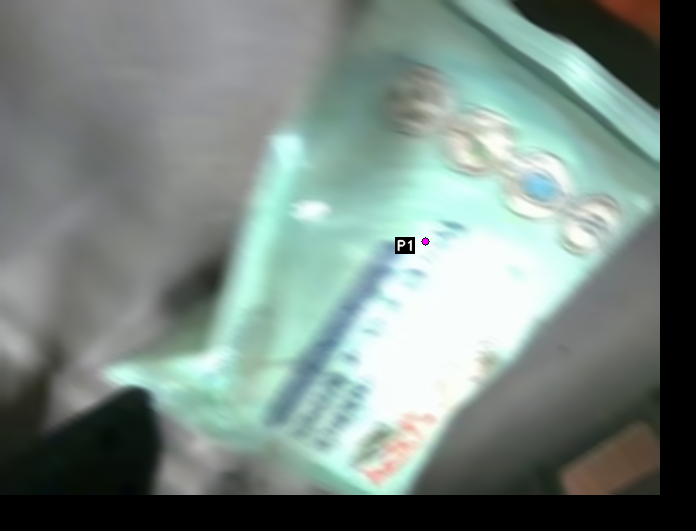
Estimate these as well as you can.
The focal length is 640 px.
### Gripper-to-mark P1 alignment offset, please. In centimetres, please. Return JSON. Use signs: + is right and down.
{"right_cm": 0.4, "down_cm": -0.6}

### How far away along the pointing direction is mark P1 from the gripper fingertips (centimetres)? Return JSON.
{"result_cm": 4.5}

